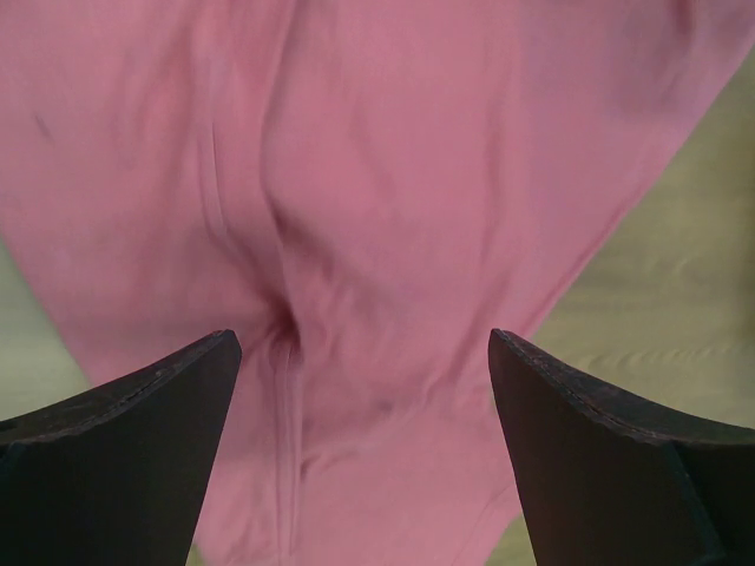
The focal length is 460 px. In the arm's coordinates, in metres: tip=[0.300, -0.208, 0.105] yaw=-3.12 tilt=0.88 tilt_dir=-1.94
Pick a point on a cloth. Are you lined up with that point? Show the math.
Cloth: at (378, 201)
Going straight down, the gripper lands at: (292, 306)
Offset right in the image ≈ 0.046 m
Offset up in the image ≈ 0.054 m
Image right, in the arm's axes = (cos(yaw), sin(yaw)) = (cos(-3.12), sin(-3.12)) = (-1.000, -0.022)
Image up, in the arm's axes = (-sin(yaw), cos(yaw)) = (0.022, -1.000)
Move = offset right · image right + offset up · image up = 0.046 · (-1.000, -0.022) + 0.054 · (0.022, -1.000) = (-0.045, -0.055) m
New position = tip + move = (0.300, -0.208) + (-0.045, -0.055) = (0.255, -0.263) m
Length of the move = √((-0.045)² + (-0.055)²) = 0.071 m
Lined up (within 0.02 m)? 0.071 ≥ 0.02, so no
